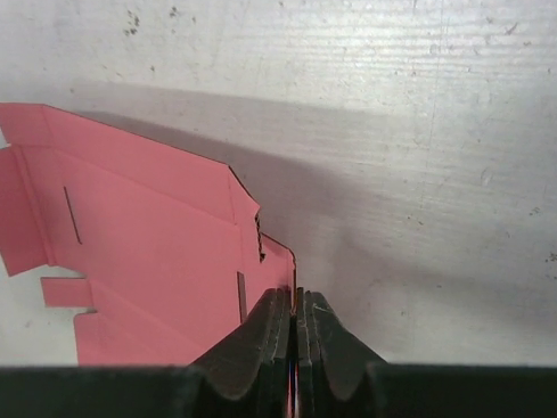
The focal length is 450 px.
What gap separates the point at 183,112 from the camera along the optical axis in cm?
22.0

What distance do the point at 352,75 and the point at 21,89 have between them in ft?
0.67

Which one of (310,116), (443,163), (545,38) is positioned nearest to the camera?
(545,38)

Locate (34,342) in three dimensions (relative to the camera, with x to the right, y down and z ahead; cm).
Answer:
(-17.5, 9.6, 32.3)

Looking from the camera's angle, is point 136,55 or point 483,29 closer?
point 483,29

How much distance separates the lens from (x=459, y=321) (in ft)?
0.59

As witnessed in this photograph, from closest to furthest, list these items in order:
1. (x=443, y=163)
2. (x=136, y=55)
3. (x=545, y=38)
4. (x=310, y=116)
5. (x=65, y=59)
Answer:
1. (x=545, y=38)
2. (x=443, y=163)
3. (x=310, y=116)
4. (x=136, y=55)
5. (x=65, y=59)

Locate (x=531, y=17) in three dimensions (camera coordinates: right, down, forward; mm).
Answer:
(84, -64, 147)

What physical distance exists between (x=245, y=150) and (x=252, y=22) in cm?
5.5

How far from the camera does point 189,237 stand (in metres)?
0.18

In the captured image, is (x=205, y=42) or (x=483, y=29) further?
(x=205, y=42)

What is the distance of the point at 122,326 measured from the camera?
0.26 m

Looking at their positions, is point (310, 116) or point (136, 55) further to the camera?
point (136, 55)

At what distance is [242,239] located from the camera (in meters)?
0.16

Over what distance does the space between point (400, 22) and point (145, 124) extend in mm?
134

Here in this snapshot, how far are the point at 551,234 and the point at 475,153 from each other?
0.04 meters

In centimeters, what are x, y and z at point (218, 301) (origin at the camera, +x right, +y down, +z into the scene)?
(-2.5, 3.9, 19.0)

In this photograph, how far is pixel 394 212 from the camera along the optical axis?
0.18 m

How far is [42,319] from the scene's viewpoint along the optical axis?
312mm

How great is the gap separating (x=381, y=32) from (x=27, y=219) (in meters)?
0.21

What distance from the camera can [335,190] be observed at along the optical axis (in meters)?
0.19

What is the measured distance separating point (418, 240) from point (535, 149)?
54 mm

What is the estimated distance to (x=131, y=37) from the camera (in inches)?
8.86
